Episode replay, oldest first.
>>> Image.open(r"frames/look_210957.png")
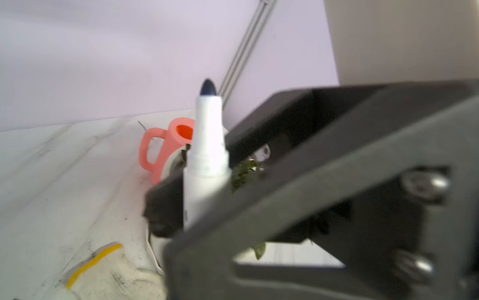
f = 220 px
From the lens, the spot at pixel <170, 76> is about 21.3 inches away.
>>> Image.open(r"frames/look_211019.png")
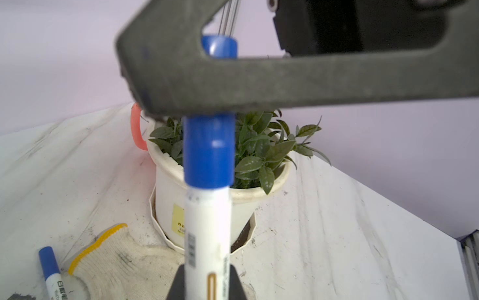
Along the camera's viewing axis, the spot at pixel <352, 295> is 12.9 inches out.
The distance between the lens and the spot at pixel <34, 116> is 13.7 inches.
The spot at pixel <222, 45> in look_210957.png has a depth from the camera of 24.4 inches.
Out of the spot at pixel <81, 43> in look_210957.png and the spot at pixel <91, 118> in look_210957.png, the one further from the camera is the spot at pixel <91, 118> in look_210957.png.
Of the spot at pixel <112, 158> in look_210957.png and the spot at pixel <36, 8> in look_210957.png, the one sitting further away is the spot at pixel <112, 158> in look_210957.png.
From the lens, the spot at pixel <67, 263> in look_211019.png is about 8.9 inches away.
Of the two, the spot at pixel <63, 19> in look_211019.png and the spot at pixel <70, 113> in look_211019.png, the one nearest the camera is the spot at pixel <63, 19> in look_211019.png.
